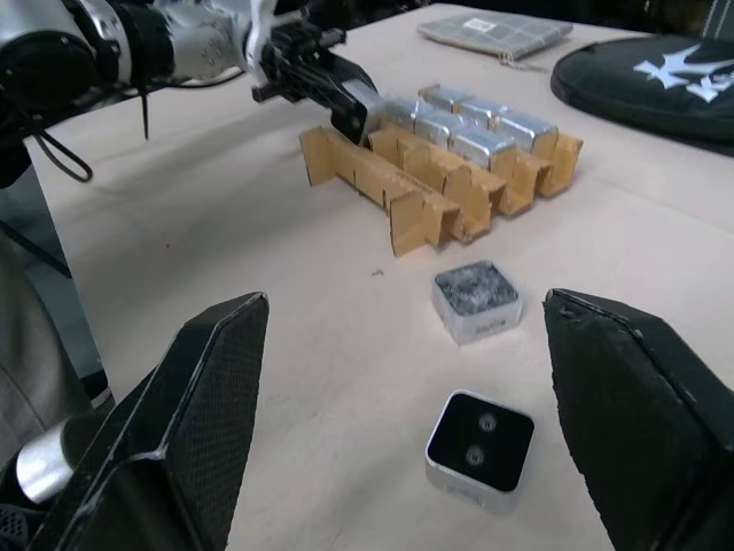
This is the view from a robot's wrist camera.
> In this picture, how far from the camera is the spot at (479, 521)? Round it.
From the viewpoint of this photo, the spot at (479, 521) is 0.19 m away.
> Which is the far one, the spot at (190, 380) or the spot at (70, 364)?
As for the spot at (190, 380) and the spot at (70, 364), the farther away is the spot at (70, 364).
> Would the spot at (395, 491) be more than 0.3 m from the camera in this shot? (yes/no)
no
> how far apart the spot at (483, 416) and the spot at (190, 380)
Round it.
The vector from the spot at (483, 416) to the spot at (190, 380) has a length of 0.17 m.
